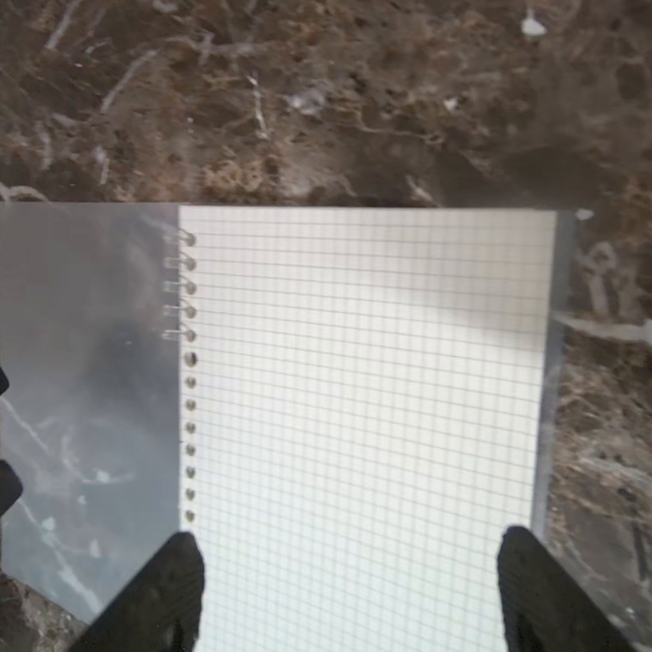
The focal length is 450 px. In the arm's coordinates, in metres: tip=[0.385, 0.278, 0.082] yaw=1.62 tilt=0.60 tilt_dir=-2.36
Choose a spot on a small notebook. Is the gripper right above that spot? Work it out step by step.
Small notebook: pixel (361, 344)
Going straight down, the gripper lands at: (435, 445)
Error right in the picture ≈ -0.028 m
Error up in the picture ≈ 0.031 m
Picture right, in the arm's axes = (cos(yaw), sin(yaw)) = (cos(1.62), sin(1.62)) = (-0.049, 0.999)
Picture up, in the arm's axes = (-sin(yaw), cos(yaw)) = (-0.999, -0.049)
Move = error right * picture right + error up * picture up = -0.028 * (-0.049, 0.999) + 0.031 * (-0.999, -0.049) = (-0.030, -0.029) m
Goal = tip + move = (0.385, 0.278) + (-0.030, -0.029) = (0.355, 0.249) m
Distance to move = sqrt((-0.030)^2 + (-0.029)^2) = 0.042 m
Lined up (within 0.02 m)? 0.042 >= 0.02, so no
